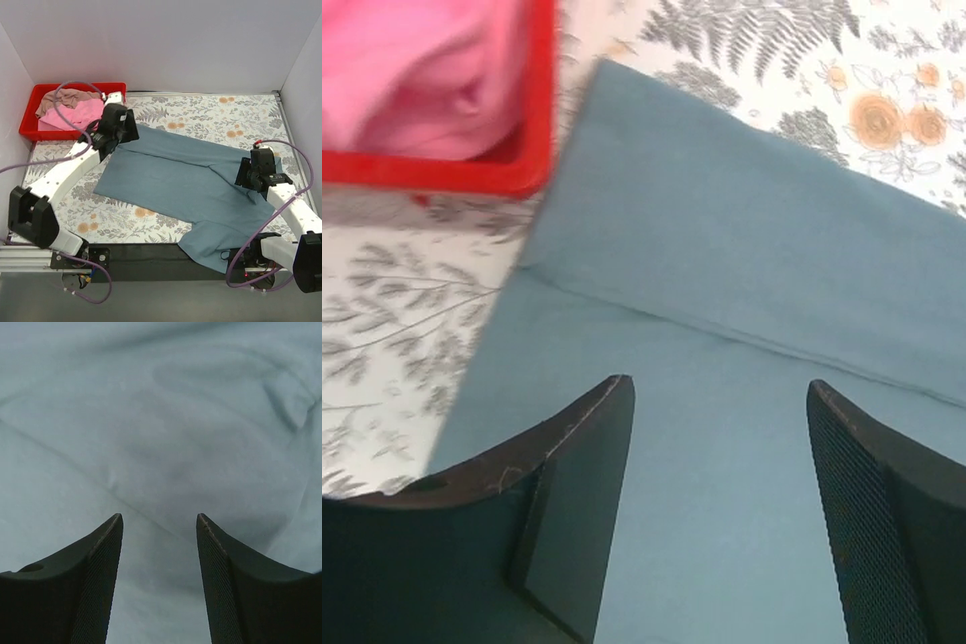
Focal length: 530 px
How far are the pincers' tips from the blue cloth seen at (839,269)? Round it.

0.23 meters

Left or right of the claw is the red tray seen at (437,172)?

left

